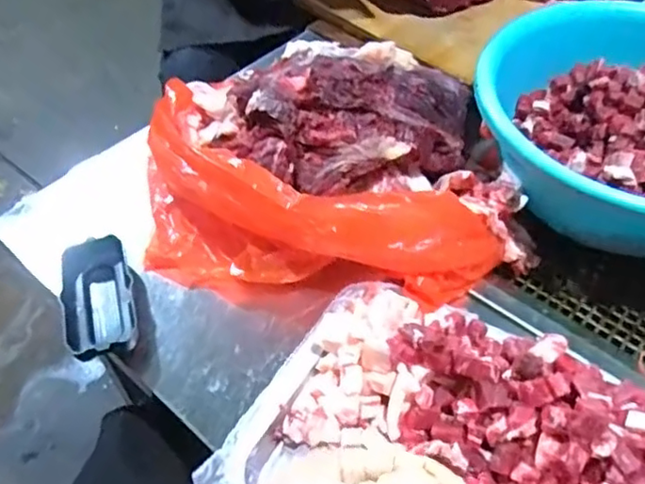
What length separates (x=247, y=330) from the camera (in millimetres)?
480

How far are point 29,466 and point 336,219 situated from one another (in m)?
0.846

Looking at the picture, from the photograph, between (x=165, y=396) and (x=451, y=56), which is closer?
(x=165, y=396)

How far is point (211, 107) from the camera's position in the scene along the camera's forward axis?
580 millimetres

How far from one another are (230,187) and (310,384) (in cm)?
16.2

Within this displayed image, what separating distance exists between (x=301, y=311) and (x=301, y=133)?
0.146 m

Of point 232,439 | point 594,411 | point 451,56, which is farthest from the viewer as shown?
point 451,56

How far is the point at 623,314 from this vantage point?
50.4 cm

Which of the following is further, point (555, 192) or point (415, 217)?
point (555, 192)

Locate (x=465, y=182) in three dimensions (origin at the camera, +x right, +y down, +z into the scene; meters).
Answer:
(0.126, -0.053, 0.535)

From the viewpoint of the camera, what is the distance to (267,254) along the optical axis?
19.59 inches

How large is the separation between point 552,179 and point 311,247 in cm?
21.5

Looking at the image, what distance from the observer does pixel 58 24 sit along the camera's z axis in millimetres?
1825

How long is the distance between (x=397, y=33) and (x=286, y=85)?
231 millimetres

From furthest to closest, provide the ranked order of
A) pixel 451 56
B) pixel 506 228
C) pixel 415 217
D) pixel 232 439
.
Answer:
pixel 451 56
pixel 506 228
pixel 415 217
pixel 232 439

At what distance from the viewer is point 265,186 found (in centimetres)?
46.2

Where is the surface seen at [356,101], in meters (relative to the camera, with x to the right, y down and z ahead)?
(0.028, -0.117, 0.505)

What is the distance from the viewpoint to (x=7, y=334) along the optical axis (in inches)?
44.06

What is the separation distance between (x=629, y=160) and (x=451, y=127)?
15.6 cm

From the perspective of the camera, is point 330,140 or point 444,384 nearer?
point 444,384

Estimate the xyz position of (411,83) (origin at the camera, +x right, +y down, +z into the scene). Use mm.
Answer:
(79, -139, 534)

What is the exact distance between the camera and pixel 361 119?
50.3 centimetres

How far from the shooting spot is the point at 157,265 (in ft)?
1.724
